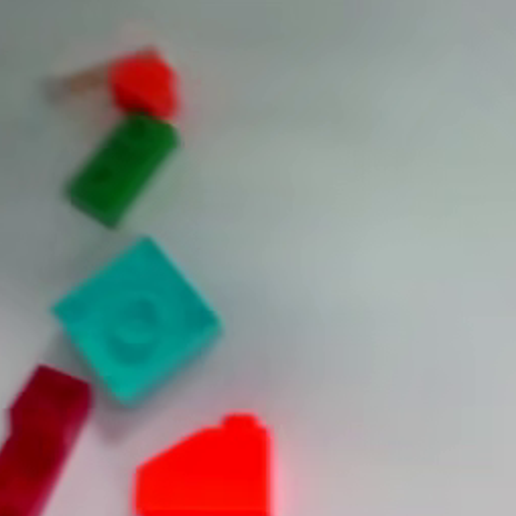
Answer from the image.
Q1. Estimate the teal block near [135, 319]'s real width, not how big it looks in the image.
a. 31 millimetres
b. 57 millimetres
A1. a

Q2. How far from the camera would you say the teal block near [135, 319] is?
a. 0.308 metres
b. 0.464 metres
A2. a

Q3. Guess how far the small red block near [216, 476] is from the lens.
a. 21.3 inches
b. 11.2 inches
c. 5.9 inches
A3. b

